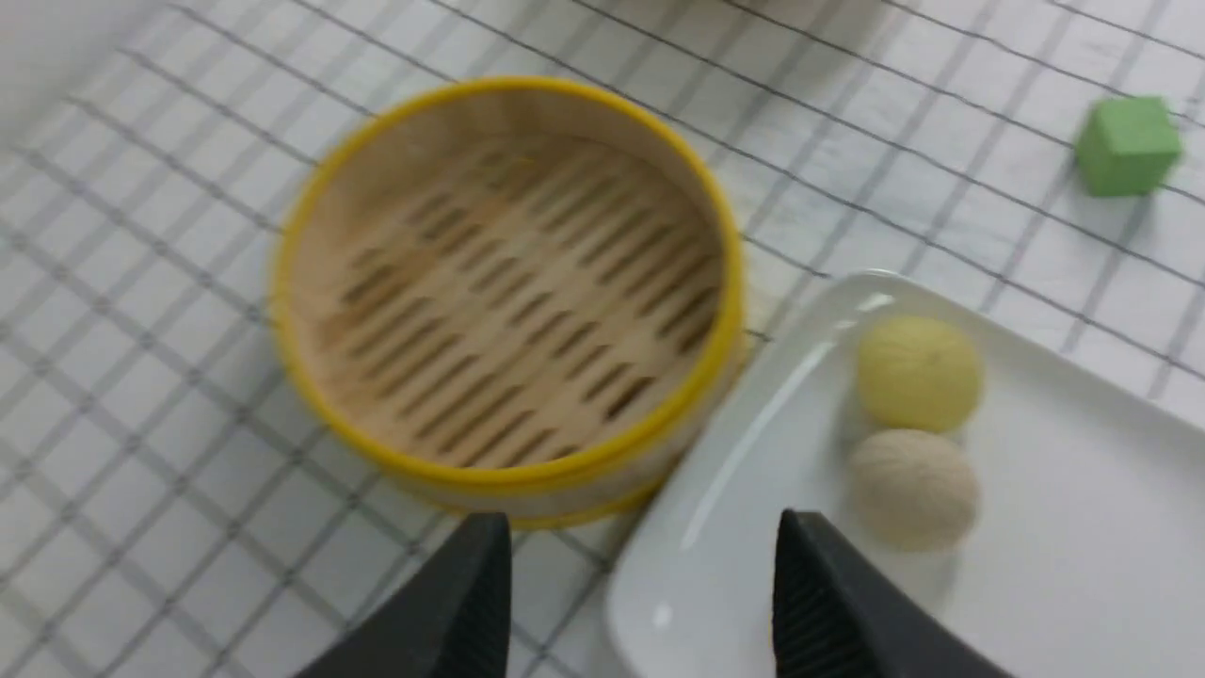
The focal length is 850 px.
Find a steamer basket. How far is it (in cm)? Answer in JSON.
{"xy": [565, 499], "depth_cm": 36.9}
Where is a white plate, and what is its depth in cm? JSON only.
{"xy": [1083, 583], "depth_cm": 35.6}
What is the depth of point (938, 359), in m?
0.37
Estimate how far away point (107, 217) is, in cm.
52.1
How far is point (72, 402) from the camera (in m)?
0.47
